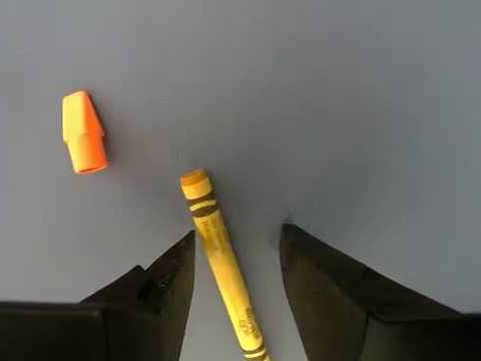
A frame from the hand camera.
Calling sorted(objects, key=lambda o: o.y) on pixel coordinates with y pointing down, which is first, the short orange stub or the yellow crayon?
A. the short orange stub
B. the yellow crayon
-> A
Scanning this image right to left, as in Arabic, would you reach the short orange stub before or after the centre?
A. after
B. before
-> A
A cursor meant for the short orange stub was placed on the yellow crayon by mistake. Which direction, as seen in this photo, corrects it: left or right?
A. left
B. right
-> A
